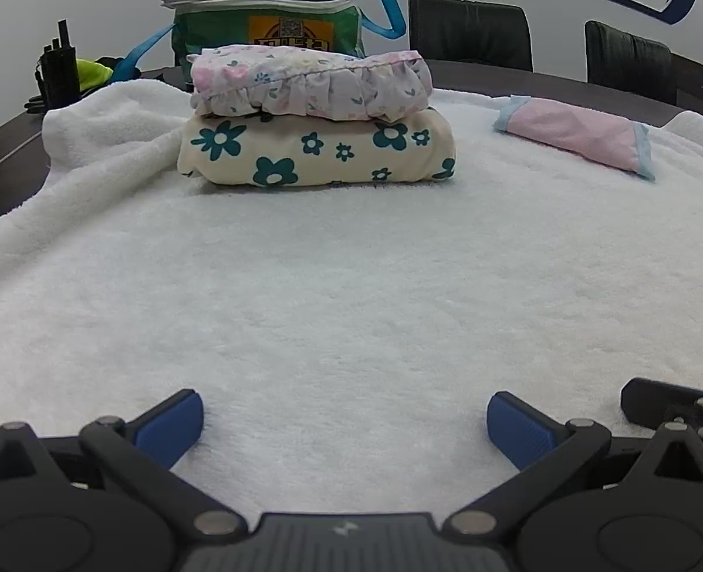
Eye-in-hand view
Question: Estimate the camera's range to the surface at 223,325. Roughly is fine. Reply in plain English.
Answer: 18 centimeters, roughly.

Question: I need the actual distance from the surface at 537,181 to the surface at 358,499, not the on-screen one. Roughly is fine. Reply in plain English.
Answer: Approximately 29 centimeters.

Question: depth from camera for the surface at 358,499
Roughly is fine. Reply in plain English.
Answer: Approximately 12 centimeters.

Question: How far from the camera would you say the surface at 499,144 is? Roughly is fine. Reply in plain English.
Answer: Approximately 39 centimeters.

